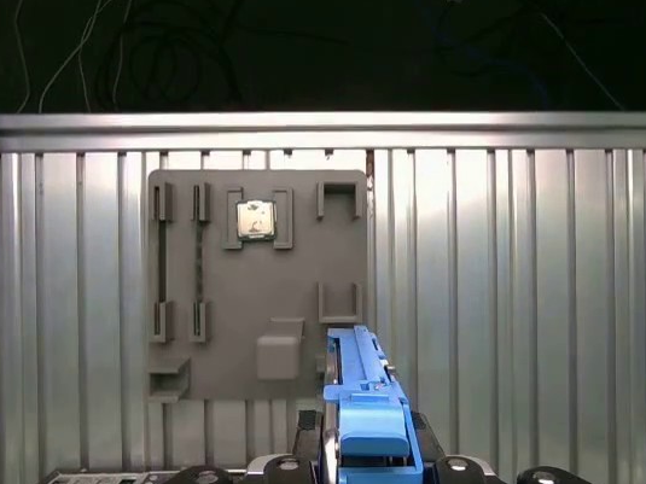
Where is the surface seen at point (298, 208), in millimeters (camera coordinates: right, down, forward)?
(-23, -32, 450)

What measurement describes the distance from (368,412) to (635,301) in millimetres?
451

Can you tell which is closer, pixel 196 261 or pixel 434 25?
pixel 196 261

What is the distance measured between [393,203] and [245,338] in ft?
0.625

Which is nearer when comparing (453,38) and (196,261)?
(196,261)

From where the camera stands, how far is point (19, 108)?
1288mm

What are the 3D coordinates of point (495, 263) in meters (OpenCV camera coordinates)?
(0.168, 0.021, 0.461)

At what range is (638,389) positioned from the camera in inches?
18.08

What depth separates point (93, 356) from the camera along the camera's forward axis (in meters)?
0.456

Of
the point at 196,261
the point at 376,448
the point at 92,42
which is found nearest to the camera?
the point at 376,448

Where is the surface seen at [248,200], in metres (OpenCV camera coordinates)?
(-0.068, -0.038, 0.440)

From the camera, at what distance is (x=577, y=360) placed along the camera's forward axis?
1.507ft

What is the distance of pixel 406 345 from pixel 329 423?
339 mm

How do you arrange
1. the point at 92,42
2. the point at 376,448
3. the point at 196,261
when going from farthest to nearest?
the point at 92,42, the point at 196,261, the point at 376,448

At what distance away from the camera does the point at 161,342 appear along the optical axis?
429 mm

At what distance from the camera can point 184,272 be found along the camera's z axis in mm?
448

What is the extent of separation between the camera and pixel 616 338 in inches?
18.12

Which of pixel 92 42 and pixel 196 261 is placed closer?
pixel 196 261

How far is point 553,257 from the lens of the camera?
1.514 feet

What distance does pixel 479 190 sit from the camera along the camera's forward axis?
1.517 feet

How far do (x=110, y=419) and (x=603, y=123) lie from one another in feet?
1.832

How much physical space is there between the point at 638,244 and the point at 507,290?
14.0cm
